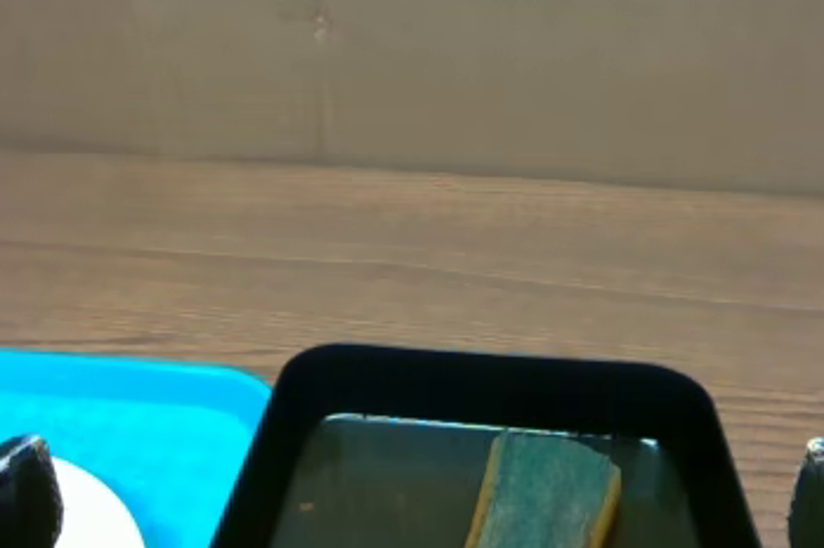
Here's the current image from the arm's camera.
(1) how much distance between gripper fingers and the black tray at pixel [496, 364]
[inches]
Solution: 10.2
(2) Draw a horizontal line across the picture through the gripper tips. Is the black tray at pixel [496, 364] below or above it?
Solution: above
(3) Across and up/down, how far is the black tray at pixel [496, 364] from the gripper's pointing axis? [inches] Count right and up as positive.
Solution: 1.3, -5.6
